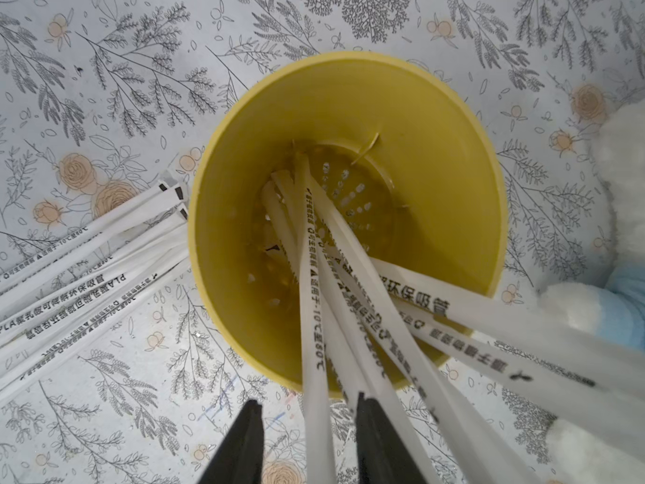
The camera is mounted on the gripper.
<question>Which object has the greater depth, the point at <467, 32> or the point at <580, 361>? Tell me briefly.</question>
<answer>The point at <467, 32> is more distant.</answer>
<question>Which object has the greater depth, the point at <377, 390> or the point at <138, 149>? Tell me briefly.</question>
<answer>The point at <138, 149> is more distant.</answer>
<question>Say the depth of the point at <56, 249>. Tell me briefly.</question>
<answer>The point at <56, 249> sits about 24.4 cm away.</answer>
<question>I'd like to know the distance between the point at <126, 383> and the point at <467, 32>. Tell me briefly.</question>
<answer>~39.7 cm</answer>
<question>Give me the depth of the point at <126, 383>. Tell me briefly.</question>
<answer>Looks like 26.3 cm.</answer>
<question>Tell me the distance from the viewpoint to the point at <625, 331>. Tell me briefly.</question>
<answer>Roughly 24.3 cm from the viewpoint.</answer>
